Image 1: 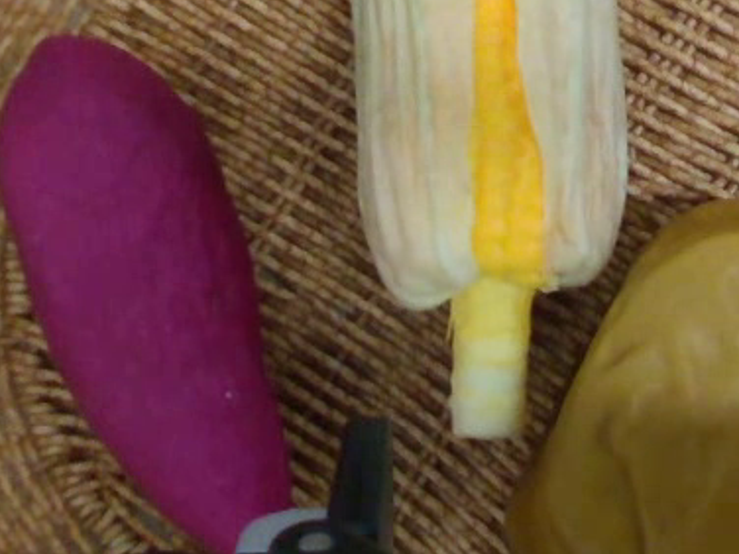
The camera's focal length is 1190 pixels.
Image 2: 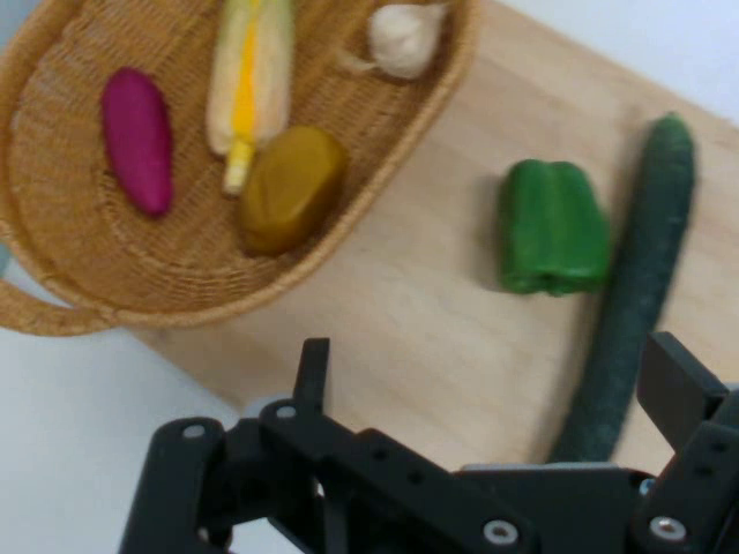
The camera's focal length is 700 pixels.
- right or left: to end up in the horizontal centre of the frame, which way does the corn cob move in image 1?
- Left.
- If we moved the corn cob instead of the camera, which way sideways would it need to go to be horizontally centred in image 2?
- Right.
